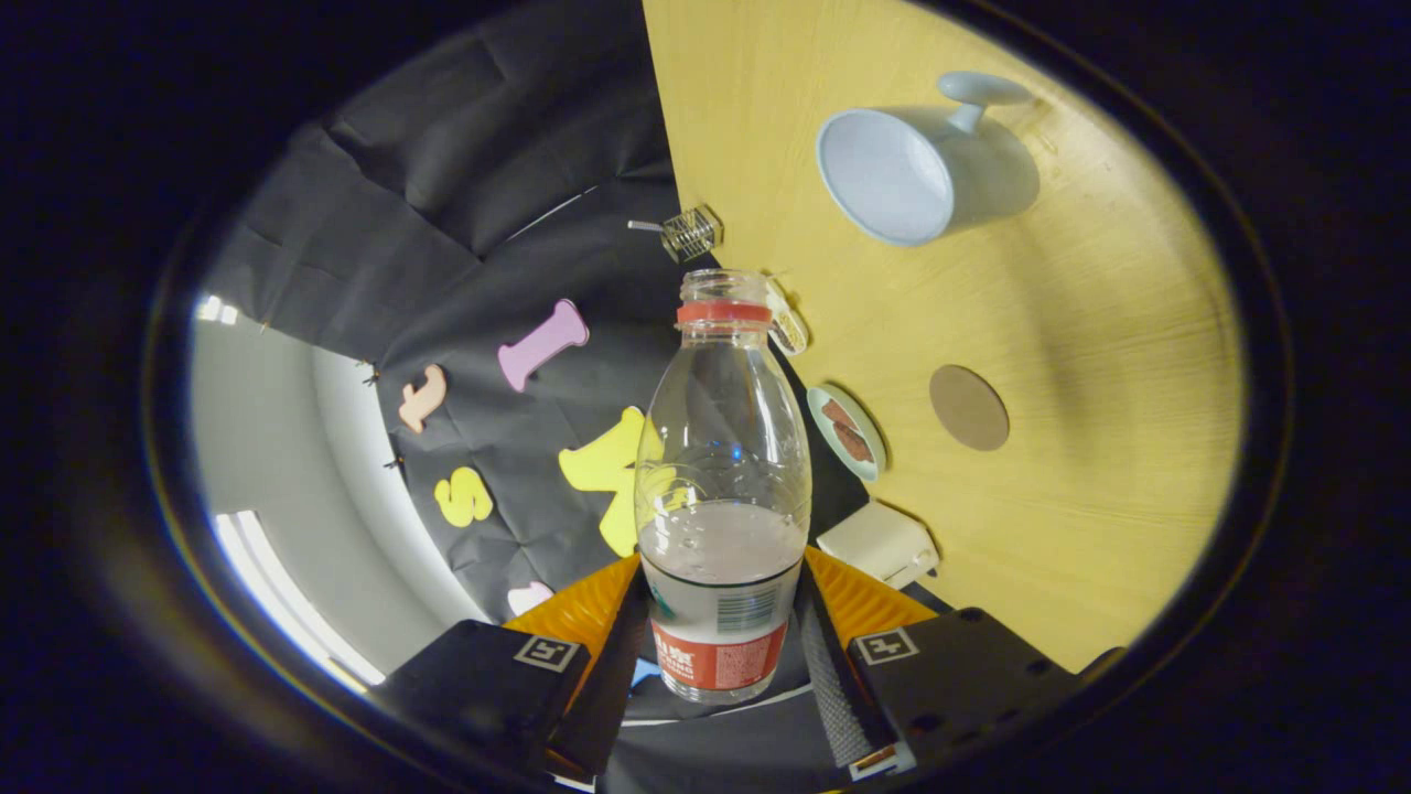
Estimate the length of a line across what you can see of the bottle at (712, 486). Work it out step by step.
Real size ≈ 5.5 cm
Edge pixels: (636, 486), (810, 486)
Size in the image = 810 - 636 = 174 px
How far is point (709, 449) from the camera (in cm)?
10.0
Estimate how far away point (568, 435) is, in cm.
82.6
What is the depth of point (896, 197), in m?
0.120
